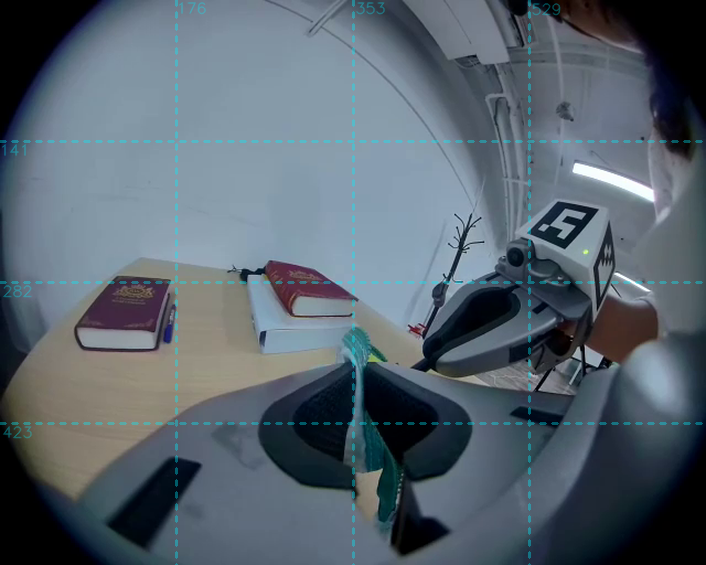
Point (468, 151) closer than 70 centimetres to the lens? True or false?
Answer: false
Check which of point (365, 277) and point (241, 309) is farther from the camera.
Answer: point (365, 277)
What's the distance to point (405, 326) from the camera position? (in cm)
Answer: 179 centimetres
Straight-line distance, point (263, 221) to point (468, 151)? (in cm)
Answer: 226 centimetres
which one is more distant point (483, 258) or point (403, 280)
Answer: point (483, 258)
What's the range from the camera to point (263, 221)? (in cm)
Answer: 63 centimetres
